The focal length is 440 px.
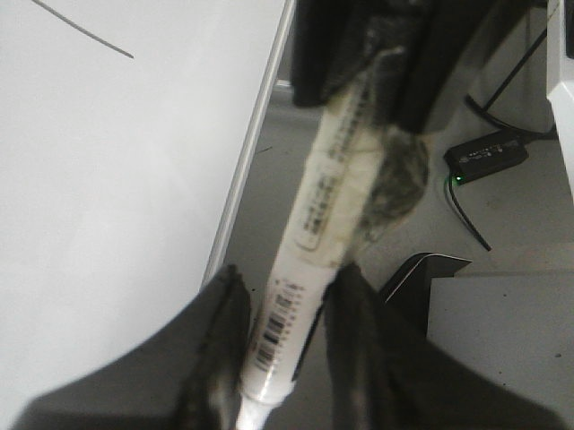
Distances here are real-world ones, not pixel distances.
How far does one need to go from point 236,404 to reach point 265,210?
1.02 meters

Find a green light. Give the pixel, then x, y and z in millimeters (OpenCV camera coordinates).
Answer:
[458, 179], at (446, -41, 1152)

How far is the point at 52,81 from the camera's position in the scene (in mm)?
292

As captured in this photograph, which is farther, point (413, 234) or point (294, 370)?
point (413, 234)

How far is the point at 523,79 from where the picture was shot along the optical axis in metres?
1.28

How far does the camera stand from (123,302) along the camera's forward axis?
0.33 meters

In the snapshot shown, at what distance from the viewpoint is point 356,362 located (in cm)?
8.4

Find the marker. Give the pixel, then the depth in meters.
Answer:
(313, 216), 0.092 meters

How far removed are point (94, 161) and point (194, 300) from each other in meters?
0.25

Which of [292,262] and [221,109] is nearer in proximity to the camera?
[292,262]

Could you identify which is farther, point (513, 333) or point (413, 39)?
point (513, 333)

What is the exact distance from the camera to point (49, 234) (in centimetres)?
28.9

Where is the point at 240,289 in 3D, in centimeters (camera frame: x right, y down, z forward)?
(-1.2, 2.3, 10.9)

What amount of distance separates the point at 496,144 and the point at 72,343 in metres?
1.13

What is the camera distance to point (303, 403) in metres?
0.97

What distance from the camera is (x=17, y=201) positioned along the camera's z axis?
0.27m

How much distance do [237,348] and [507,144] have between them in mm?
1224

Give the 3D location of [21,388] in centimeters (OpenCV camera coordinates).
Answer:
(-16.4, 12.0, 27.3)

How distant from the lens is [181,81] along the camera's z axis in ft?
1.26
